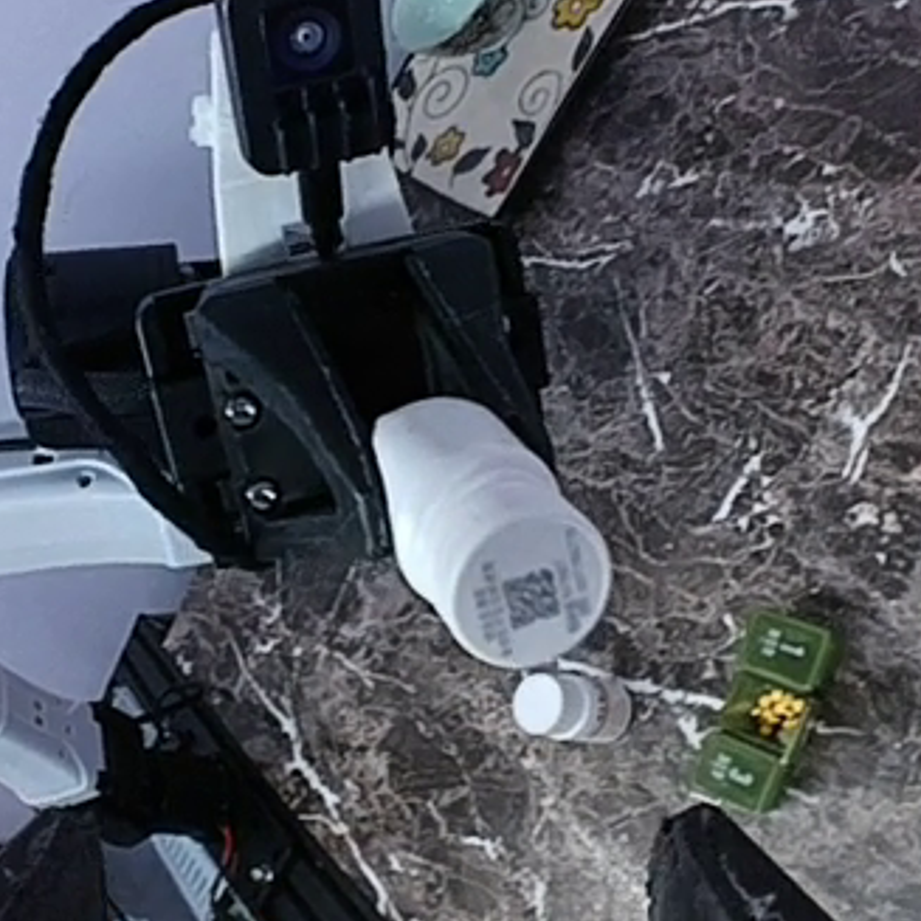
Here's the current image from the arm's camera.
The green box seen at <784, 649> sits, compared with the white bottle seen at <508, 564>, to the right in the photo.
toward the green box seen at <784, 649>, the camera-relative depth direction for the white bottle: farther
